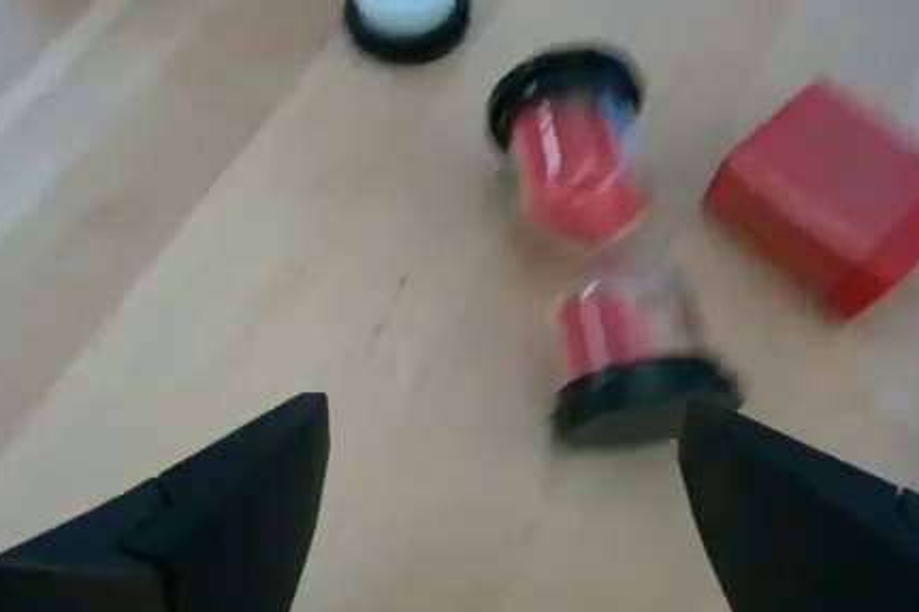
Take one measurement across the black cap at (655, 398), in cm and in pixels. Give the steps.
Real span ≈ 4.3 cm
Edges: (556, 411), (738, 389)
Span in the image = √((738 - 556)² + (411 - 389)²) = 183 px
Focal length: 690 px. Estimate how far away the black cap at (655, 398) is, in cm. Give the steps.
Depth = focal length × real span / span in the image = 690 × 4.3 / 183 = 16.2 cm
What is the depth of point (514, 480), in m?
0.185
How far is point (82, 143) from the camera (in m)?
0.238
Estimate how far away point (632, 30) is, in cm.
24.8
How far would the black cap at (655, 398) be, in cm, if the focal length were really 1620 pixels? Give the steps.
Depth = focal length × real span / span in the image = 1620 × 4.3 / 183 = 38.1 cm
